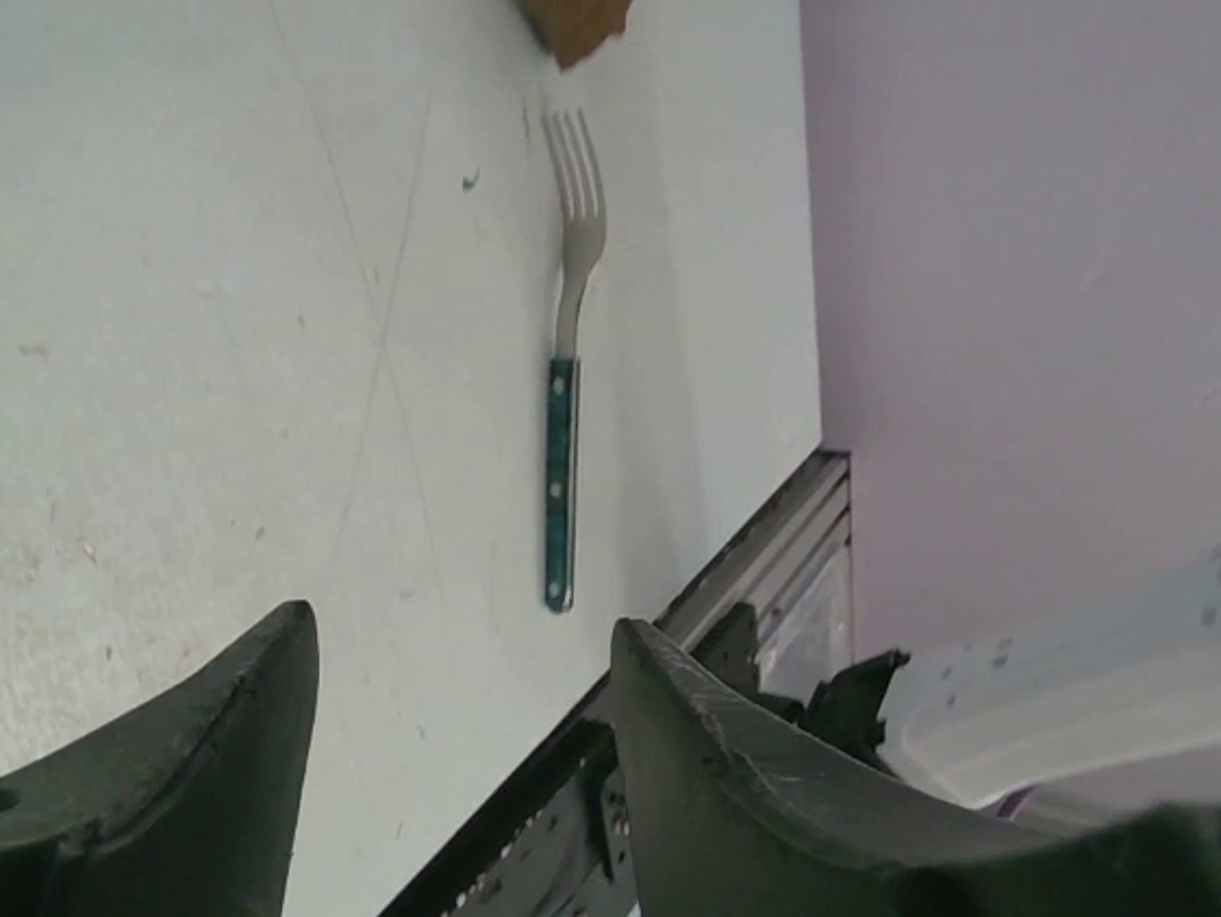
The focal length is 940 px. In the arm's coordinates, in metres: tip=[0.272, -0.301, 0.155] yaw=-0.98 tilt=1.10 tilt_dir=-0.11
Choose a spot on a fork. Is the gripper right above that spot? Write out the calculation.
Fork: at (568, 135)
Going straight down, the gripper lands at: (22, 550)
Offset right in the picture ≈ 0.245 m
Offset up in the picture ≈ 0.151 m
Picture right, in the arm's axes = (cos(yaw), sin(yaw)) = (cos(-0.98), sin(-0.98)) = (0.557, -0.830)
Picture up, in the arm's axes = (-sin(yaw), cos(yaw)) = (0.830, 0.557)
Move = offset right × picture right + offset up × picture up = 0.245 × (0.557, -0.830) + 0.151 × (0.830, 0.557) = (0.262, -0.119) m
Goal = tip + move = (0.272, -0.301) + (0.262, -0.119) = (0.534, -0.420) m
Distance to move = √(0.262² + (-0.119)²) = 0.288 m
Lined up (within 0.02 m)? 0.288 ≥ 0.02, so no
